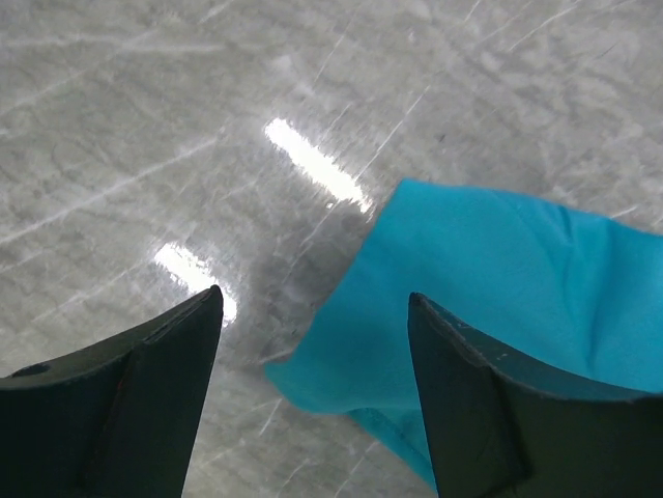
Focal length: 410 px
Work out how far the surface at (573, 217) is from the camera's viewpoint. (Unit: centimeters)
Around 17.2cm.
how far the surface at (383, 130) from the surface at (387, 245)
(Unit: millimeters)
Around 51mm, point to point.
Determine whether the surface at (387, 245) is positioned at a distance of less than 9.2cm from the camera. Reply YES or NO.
NO
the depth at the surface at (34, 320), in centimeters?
Looks like 18.4cm.
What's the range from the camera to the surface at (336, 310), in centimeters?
I'd say 18.3cm.
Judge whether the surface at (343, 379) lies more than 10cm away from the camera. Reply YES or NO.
YES
